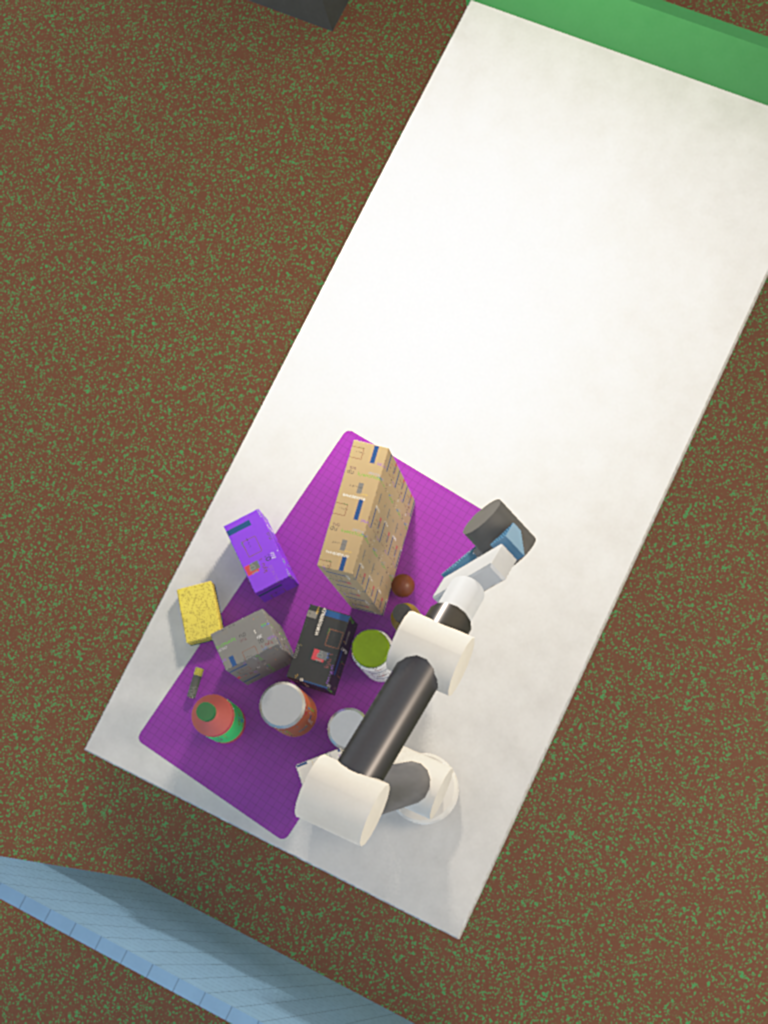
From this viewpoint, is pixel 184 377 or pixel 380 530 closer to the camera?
pixel 380 530

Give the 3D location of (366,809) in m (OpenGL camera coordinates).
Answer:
(-0.022, -0.366, -2.064)

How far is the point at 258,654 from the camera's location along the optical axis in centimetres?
263.4

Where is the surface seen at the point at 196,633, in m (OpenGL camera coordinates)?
(-0.312, -0.202, -2.785)

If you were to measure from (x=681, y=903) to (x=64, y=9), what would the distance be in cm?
246.8

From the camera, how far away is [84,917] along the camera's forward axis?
2446 millimetres

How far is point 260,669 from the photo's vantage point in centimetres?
272.2

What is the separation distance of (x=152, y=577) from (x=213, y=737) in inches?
37.11

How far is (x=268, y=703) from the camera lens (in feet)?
8.698

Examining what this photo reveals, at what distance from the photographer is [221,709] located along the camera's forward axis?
2.657 meters

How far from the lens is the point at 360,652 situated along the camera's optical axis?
8.620ft

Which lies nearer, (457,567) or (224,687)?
(457,567)

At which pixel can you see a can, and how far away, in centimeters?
(288,709), 264.4 centimeters

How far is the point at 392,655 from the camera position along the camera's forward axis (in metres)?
2.207

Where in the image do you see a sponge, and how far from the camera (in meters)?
(199, 612), 2.793 meters

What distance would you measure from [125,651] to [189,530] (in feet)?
0.951

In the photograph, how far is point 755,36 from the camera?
274.6 centimetres

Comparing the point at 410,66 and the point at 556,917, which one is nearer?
the point at 556,917

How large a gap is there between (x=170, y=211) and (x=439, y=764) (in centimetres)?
172.8
